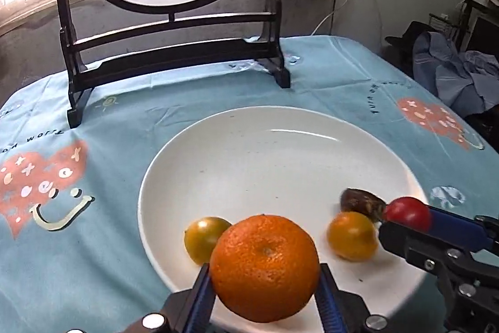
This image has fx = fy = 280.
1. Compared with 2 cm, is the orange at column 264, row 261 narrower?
No.
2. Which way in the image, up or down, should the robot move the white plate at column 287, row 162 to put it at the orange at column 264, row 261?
down
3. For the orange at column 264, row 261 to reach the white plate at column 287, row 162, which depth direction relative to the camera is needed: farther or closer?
farther
